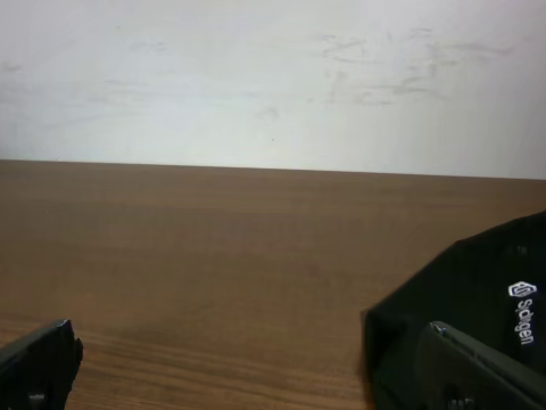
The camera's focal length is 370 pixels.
If the gripper moves 0.1 metres in the direction it points, is it still short of the black T-shirt near (516, 285), or not?
yep
Sideways, where's the black T-shirt near (516, 285) compared to the fingertips?
right 0.250 metres
